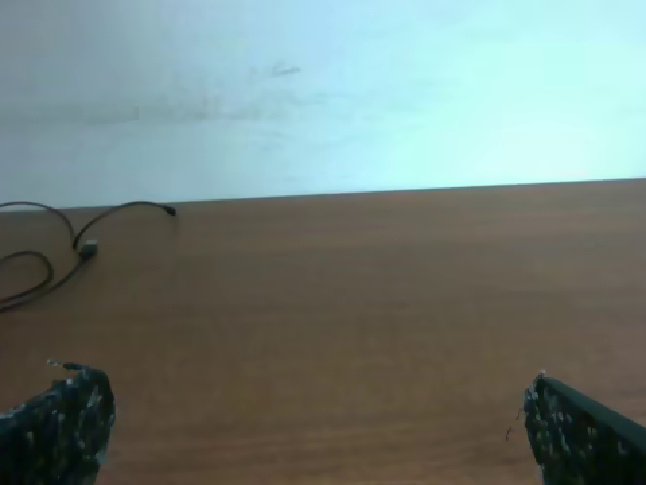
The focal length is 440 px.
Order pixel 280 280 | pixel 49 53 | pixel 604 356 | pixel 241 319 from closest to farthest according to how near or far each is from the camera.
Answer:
pixel 604 356
pixel 241 319
pixel 280 280
pixel 49 53

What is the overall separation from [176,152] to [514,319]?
47.4 centimetres

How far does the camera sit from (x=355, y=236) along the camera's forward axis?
20.48 inches

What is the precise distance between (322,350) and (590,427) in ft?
0.952

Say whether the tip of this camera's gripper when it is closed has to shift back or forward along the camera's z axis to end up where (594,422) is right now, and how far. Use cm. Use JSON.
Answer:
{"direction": "back", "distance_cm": 2.0}

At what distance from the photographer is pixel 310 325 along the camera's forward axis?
15.16 inches

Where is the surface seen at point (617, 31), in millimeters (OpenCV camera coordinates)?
(364, -261, 530)

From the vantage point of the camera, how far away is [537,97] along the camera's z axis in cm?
57.0

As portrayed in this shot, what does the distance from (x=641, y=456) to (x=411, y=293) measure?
0.356 meters

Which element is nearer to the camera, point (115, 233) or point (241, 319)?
point (241, 319)

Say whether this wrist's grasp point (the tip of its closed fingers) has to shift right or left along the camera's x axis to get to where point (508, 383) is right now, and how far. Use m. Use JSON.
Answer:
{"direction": "right", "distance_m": 0.135}

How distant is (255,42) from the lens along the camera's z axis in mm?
537

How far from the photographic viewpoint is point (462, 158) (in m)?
0.611

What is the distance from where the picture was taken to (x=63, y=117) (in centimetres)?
58.2

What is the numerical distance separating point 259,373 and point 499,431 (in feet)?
0.579

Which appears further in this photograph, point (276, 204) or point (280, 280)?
point (276, 204)

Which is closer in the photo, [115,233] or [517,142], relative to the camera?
[115,233]

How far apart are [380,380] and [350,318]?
0.075 metres

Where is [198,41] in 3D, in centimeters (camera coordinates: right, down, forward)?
(-15.3, -24.7, 53.7)

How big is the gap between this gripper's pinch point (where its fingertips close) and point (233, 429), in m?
0.230

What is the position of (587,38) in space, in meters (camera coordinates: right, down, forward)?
(0.330, -0.254, 0.534)

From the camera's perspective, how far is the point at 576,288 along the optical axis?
1.337 ft

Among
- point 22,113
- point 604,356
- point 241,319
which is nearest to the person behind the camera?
point 604,356

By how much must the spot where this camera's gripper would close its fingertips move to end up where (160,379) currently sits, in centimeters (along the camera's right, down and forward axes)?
(-12.6, 7.2, 24.5)

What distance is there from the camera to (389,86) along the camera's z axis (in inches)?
22.19

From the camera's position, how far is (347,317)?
39.1 cm

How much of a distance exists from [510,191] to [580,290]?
0.230 metres
